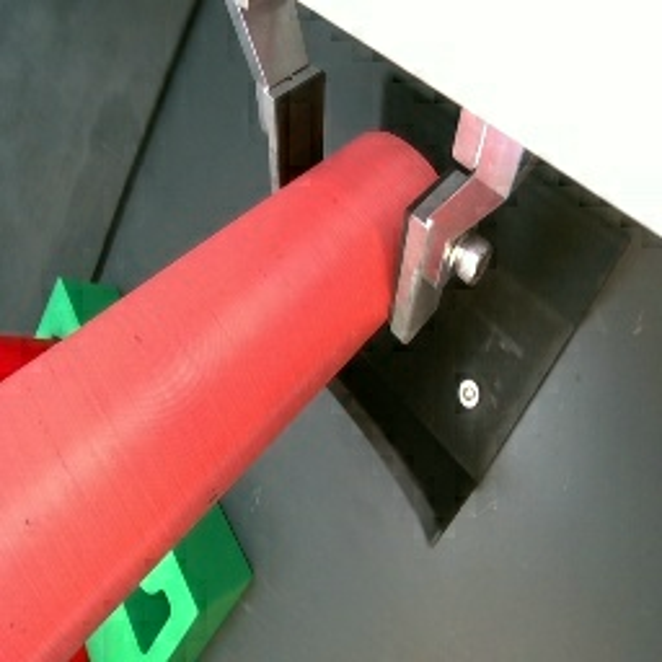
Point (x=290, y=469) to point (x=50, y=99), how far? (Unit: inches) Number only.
11.5

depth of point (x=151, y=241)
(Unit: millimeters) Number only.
342

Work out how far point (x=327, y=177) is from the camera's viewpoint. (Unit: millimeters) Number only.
146

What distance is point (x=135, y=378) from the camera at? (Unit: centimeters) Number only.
10.0

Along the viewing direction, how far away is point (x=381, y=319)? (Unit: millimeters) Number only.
147

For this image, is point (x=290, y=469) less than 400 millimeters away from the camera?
Yes

